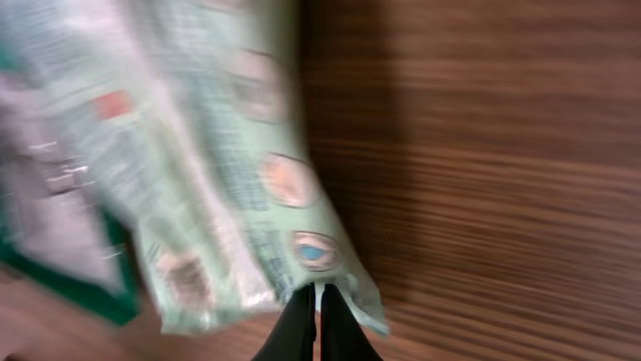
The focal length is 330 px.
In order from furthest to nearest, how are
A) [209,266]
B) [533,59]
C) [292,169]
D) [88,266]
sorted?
[88,266]
[209,266]
[292,169]
[533,59]

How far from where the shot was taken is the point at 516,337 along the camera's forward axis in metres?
0.093

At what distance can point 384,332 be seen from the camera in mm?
110

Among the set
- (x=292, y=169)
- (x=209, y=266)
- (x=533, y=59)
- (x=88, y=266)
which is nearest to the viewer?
(x=533, y=59)

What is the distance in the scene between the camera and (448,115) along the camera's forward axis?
74mm

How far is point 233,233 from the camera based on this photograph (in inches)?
4.28

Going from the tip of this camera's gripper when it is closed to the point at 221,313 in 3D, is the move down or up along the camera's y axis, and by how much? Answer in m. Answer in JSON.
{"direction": "down", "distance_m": 0.020}

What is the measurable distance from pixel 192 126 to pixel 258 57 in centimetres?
3.1

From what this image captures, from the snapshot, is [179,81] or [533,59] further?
[179,81]

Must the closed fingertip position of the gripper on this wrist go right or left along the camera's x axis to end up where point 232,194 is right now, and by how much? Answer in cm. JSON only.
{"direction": "left", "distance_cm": 2.6}

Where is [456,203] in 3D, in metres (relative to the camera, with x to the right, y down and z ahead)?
(0.035, 0.006, 0.083)

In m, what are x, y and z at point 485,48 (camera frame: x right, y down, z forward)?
(0.034, -0.027, 0.066)

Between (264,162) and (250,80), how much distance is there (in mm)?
22

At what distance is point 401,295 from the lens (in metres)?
0.102

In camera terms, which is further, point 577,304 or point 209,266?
point 209,266

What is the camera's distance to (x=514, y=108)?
69mm

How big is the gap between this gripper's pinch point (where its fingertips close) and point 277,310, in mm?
37

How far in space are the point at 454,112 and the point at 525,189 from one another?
0.080 feet

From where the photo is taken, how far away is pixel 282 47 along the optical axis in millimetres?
78

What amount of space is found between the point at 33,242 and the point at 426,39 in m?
0.192

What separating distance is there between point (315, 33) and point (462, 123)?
0.132 feet

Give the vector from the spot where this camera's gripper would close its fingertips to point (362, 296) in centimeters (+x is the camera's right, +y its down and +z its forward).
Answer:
(1.4, 0.1, 0.5)

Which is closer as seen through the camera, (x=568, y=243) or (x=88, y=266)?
(x=568, y=243)

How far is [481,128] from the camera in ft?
0.240

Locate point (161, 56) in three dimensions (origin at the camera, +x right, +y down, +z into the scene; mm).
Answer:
(-42, -33, 88)

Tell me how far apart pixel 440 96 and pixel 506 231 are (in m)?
0.038

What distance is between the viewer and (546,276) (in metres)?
0.082
